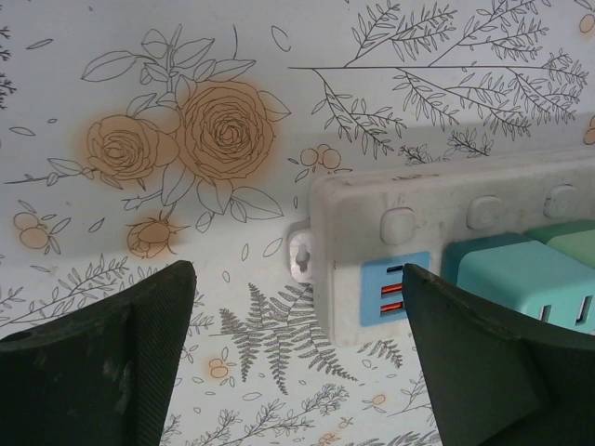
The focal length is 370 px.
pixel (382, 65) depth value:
0.158 m
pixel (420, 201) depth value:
0.152 m
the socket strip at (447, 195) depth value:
0.154 m
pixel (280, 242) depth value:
0.177 m
